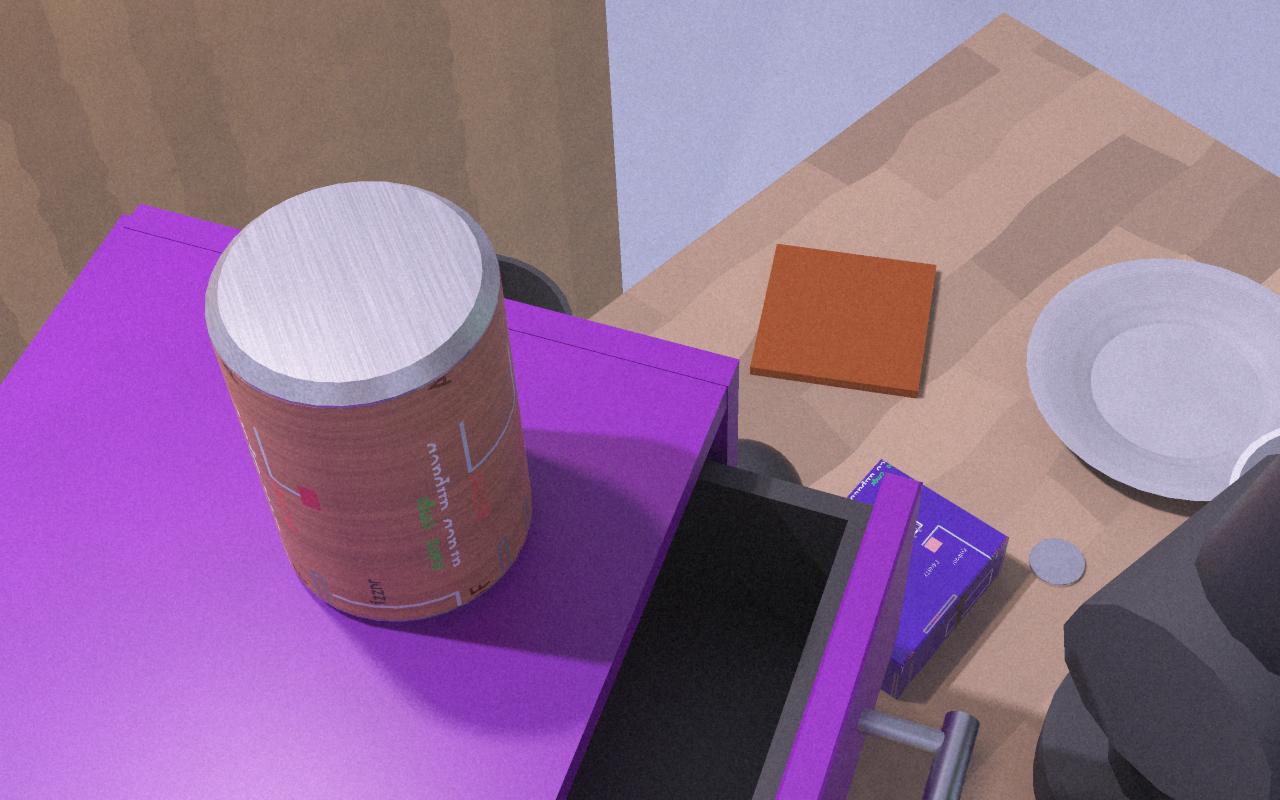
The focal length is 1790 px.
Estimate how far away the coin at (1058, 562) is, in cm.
78.1
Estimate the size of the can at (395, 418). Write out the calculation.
Actual size: about 12.6 cm
Opposite edges: (314, 189), (462, 605)
Size in pixels = sqrt((462 - 314)^2 + (605 - 189)^2) = 442 px
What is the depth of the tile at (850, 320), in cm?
85.7
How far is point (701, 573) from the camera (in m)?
0.623
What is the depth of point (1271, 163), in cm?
199.6
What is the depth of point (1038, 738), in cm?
72.6
